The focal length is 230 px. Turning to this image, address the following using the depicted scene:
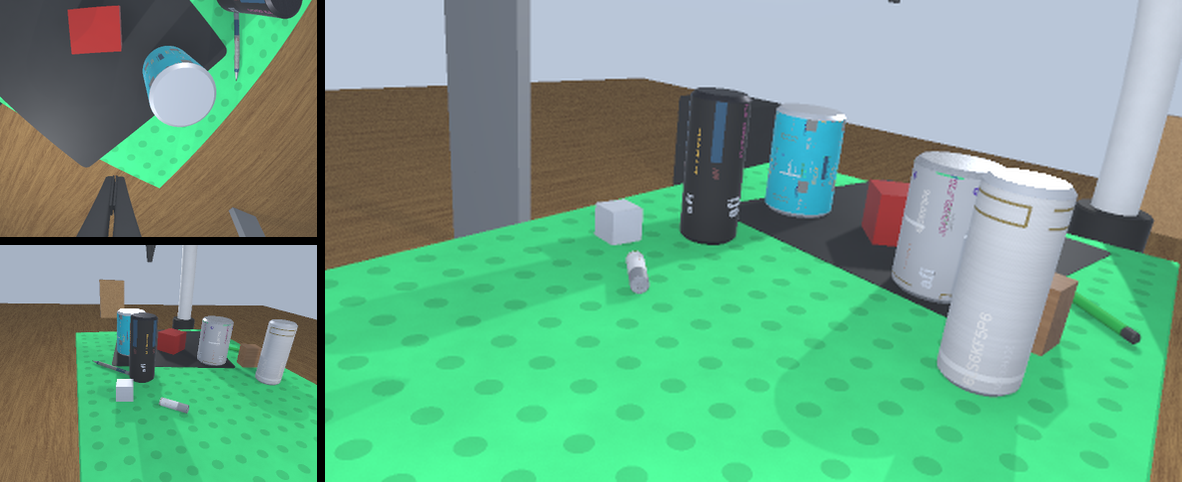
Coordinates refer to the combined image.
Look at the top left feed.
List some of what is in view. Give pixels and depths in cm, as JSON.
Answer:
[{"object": "can", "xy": [177, 87], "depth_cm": 22.8}, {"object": "block", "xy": [95, 29], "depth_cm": 24.3}, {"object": "pen", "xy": [237, 44], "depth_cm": 31.9}]

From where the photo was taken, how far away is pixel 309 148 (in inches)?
55.87

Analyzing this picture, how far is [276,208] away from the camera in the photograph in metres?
1.705

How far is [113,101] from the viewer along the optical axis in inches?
13.56

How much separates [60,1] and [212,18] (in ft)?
0.725

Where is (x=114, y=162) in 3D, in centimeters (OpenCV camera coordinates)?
(-7.8, 8.2, 40.1)

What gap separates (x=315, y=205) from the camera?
72.77 inches

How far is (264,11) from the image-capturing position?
19.5cm

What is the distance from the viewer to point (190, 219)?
157.1 cm

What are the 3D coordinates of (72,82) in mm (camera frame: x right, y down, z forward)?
(-129, -55, 320)

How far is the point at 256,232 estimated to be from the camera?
1.467 meters

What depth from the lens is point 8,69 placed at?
0.967ft
